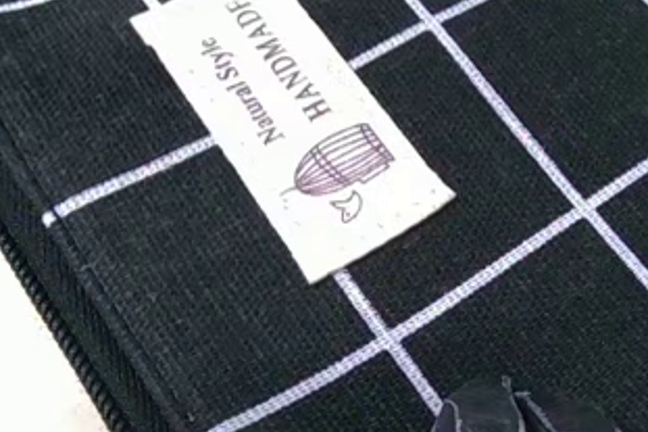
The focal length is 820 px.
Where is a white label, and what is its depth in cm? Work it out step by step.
Location: (315, 147)
Edges: (225, 155), (350, 69)
Span in pixels = sqrt((350 - 225)**2 + (155 - 69)**2) = 152 px
Physical span ~ 2.3 cm
Depth = focal length * physical span / span in pixels = 820 * 2.3 / 152 = 12.4 cm
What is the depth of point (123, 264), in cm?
10.8
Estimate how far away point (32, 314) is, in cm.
12.6
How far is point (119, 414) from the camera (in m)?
0.105
